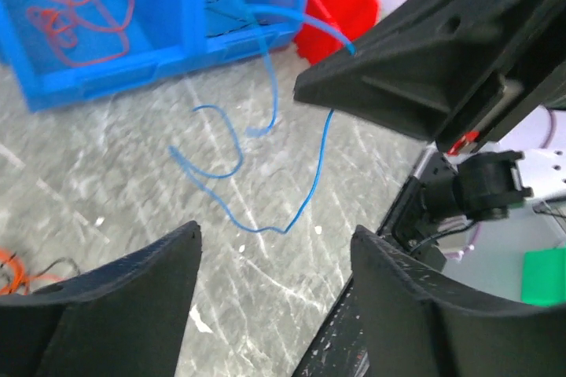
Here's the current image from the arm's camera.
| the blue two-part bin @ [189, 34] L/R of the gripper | left |
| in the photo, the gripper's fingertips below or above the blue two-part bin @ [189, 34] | below |
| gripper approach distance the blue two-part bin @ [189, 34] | 0.237 m |
